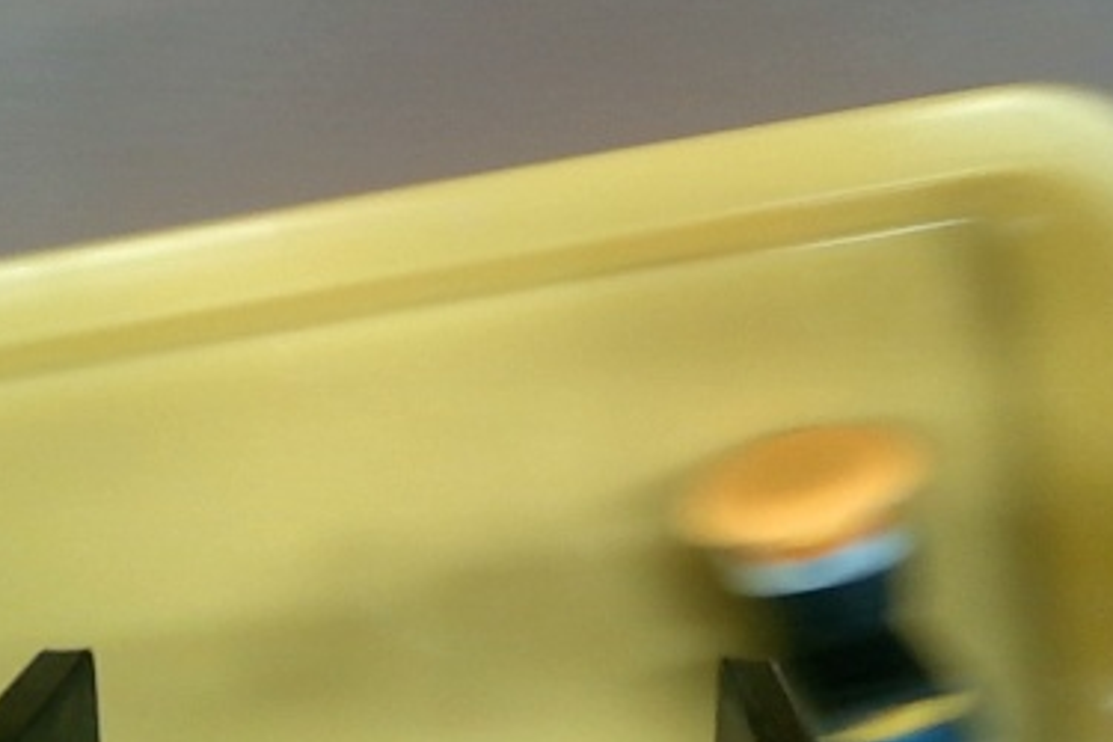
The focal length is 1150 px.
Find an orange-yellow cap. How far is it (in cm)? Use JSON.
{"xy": [805, 494], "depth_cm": 20.1}
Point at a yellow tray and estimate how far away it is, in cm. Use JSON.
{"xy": [339, 467], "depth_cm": 22.5}
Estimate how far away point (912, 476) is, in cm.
22.6
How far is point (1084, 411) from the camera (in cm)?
20.7
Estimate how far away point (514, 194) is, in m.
0.194
